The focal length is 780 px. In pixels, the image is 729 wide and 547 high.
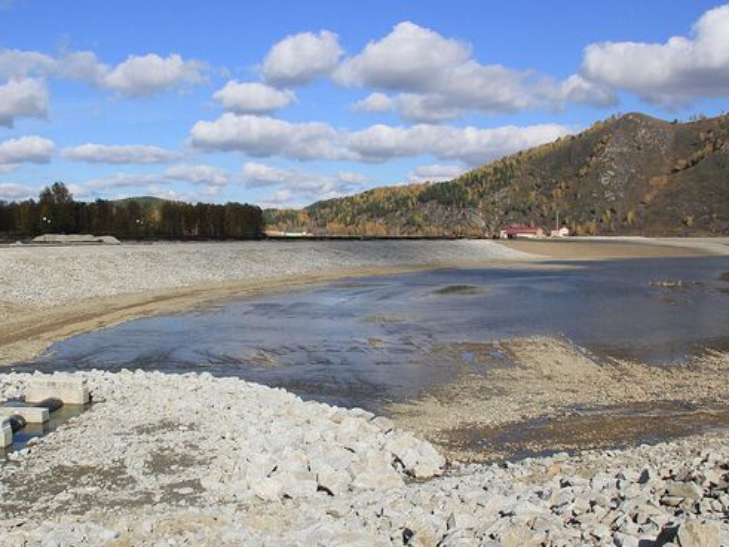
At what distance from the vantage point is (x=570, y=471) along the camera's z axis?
10843mm

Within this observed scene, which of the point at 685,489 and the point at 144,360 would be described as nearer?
the point at 685,489

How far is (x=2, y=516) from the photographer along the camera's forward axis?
9782mm

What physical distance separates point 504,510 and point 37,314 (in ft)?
95.7

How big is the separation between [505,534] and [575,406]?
32.8 feet

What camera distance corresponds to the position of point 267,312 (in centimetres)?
3677

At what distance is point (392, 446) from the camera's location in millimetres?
12253

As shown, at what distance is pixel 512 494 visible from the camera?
949 centimetres

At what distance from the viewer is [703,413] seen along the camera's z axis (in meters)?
16.4

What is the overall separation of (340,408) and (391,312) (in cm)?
2086

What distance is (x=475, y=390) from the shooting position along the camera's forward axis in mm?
19209

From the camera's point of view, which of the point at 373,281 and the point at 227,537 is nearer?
the point at 227,537

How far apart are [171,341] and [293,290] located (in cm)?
2254

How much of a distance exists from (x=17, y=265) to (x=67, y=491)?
34.1 meters

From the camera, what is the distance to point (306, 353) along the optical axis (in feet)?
82.2

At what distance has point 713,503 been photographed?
26.9 ft

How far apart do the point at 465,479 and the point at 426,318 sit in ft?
76.8

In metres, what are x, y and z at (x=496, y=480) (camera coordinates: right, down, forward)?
(1.79, 2.81, 10.64)

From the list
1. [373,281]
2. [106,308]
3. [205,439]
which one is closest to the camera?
[205,439]

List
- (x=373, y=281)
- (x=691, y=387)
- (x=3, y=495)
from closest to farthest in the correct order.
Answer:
(x=3, y=495) < (x=691, y=387) < (x=373, y=281)

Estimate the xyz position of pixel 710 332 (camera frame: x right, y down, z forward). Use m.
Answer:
(12.76, 2.17, 29.41)

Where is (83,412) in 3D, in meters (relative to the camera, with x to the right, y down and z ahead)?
(-5.70, 2.82, 15.48)

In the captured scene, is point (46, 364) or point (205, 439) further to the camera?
point (46, 364)
